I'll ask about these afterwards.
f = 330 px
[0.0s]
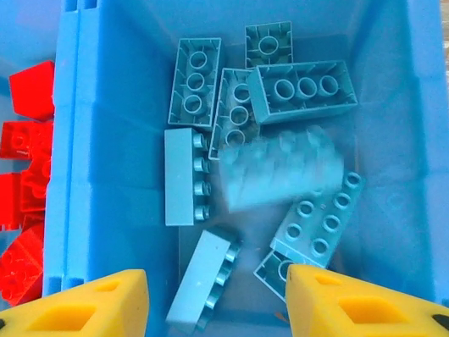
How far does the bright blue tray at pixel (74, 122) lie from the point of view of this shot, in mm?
147

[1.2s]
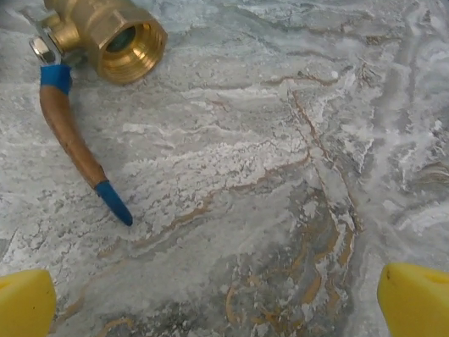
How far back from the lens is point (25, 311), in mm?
80

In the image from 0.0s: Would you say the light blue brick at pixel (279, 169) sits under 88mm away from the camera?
No

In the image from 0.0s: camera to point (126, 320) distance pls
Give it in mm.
74

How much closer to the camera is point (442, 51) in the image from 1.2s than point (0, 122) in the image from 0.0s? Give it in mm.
52

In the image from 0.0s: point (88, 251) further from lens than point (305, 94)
No

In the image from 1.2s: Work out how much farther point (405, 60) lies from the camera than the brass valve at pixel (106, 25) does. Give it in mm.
69

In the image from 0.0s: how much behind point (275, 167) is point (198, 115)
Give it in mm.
33

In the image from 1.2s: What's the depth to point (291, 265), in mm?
143

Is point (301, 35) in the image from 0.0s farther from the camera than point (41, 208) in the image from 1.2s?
Yes

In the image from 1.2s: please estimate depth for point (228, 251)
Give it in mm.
141

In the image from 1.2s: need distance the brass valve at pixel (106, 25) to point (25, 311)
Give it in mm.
114

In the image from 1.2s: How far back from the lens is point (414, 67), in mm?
206

